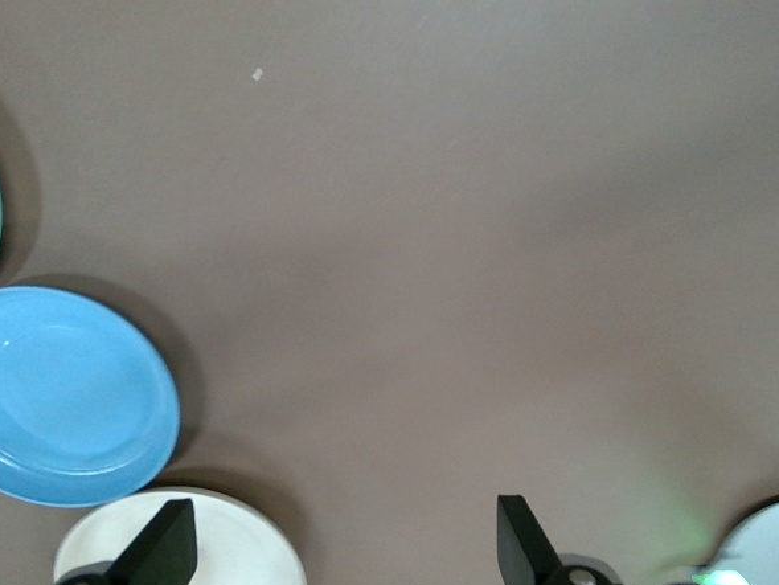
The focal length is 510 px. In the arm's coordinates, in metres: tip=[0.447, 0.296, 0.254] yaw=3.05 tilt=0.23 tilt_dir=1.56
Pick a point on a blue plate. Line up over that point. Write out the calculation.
Blue plate: at (66, 410)
Where the gripper would land: (356, 284)
Error right in the picture ≈ -0.250 m
Error up in the picture ≈ -0.103 m
Picture right, in the arm's axes = (cos(yaw), sin(yaw)) = (cos(3.05), sin(3.05)) = (-0.996, 0.091)
Picture up, in the arm's axes = (-sin(yaw), cos(yaw)) = (-0.091, -0.996)
Move = error right × picture right + error up × picture up = -0.250 × (-0.996, 0.091) + (-0.103) × (-0.091, -0.996) = (0.258, 0.080) m
Target = tip + move = (0.447, 0.296) + (0.258, 0.080) = (0.705, 0.376) m
Distance to move = √(0.258² + 0.080²) = 0.270 m
Already lined up (within 0.02 m)? 0.270 ≥ 0.02, so no
